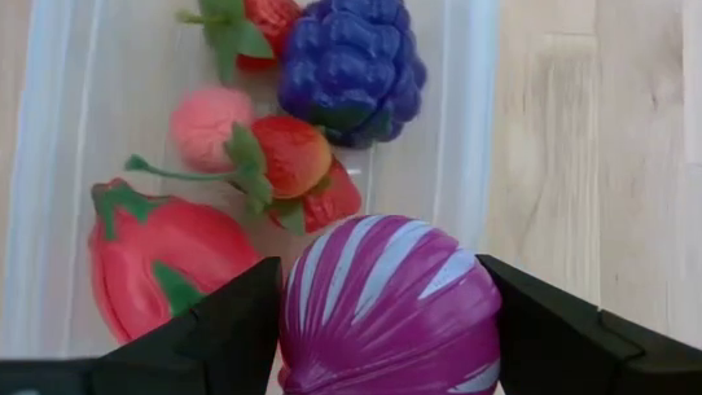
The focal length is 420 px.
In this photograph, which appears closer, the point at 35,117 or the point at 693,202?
the point at 35,117

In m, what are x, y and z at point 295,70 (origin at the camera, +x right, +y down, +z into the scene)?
(-0.017, -0.039, 0.128)

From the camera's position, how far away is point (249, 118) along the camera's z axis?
5.21 inches

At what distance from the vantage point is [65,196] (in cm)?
14.7

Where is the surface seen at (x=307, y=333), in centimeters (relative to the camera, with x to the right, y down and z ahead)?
(-0.9, 2.7, 8.2)

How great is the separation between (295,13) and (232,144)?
5.3cm

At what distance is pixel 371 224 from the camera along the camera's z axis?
0.092m

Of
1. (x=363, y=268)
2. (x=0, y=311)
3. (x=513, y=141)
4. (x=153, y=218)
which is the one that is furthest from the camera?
(x=513, y=141)

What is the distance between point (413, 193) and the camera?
175mm

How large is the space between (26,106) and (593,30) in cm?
23.8

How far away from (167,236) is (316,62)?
0.066m

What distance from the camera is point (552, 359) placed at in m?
0.073

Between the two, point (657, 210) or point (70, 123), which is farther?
point (657, 210)

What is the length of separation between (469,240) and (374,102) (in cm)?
8.5

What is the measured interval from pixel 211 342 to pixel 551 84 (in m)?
0.185

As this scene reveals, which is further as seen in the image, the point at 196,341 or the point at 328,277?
the point at 328,277

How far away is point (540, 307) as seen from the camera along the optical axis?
7.6 cm

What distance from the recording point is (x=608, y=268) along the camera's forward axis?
0.195m

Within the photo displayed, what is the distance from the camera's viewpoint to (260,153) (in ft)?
0.397

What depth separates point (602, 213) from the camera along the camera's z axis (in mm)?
195

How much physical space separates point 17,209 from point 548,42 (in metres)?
0.225

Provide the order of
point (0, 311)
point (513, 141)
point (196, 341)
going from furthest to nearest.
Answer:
point (513, 141), point (0, 311), point (196, 341)

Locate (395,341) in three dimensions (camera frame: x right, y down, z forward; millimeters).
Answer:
(8, 27, 78)
